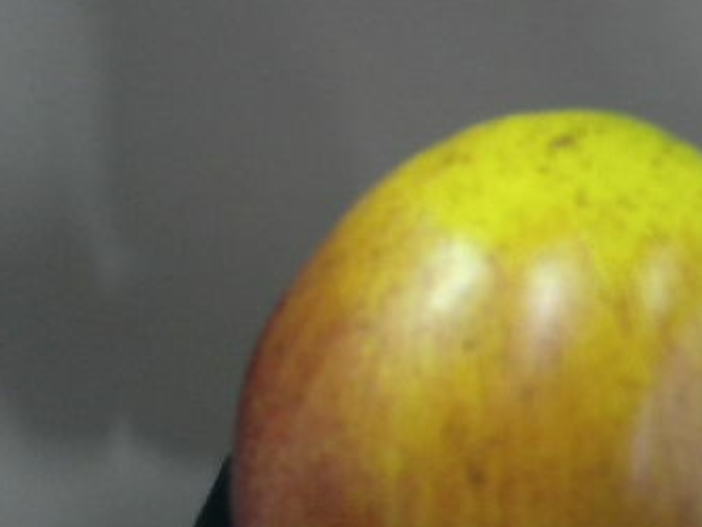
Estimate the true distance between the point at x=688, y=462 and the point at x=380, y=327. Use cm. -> Straight line: 4.3 cm.
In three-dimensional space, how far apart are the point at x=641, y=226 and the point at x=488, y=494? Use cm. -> 4.4 cm or so.
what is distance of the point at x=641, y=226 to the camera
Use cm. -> 13.7 cm, roughly.
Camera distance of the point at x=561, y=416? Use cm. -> The point at x=561, y=416 sits about 12.4 cm away.
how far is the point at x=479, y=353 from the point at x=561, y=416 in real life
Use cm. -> Straight line: 1.3 cm.
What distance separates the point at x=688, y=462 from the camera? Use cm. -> I'd say 12.7 cm.
